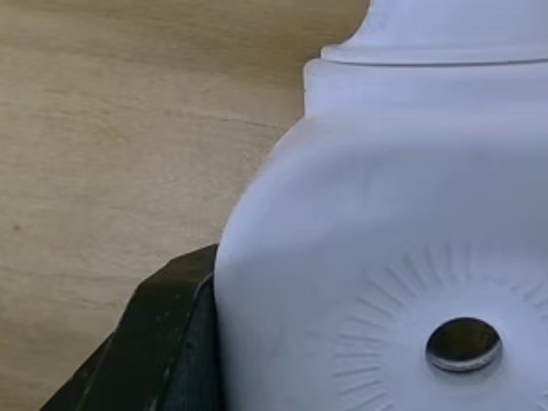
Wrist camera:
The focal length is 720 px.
So how far away from us is the white mosquito repellent heater near 464,344 in this picture? I need it in meters. 0.081 m
Camera distance of point 541,175? I need it in meters. 0.071 m
Work out how far point 420,85 is from the camera's viewpoint. I need it in meters. 0.075 m
Can you estimate how far the white mosquito repellent heater near 464,344 is from point 534,123? I need it in meters. 0.027 m
Guess how far point 281,384 is from the lens. I need it in meters. 0.081 m
Where along the depth axis is point 385,35, counting from the camera? I need it in meters. 0.080 m
Depth to point 534,123, please. I need it in meters. 0.072 m
Point 191,208 and point 420,85: distance? I need it in meters. 0.057 m
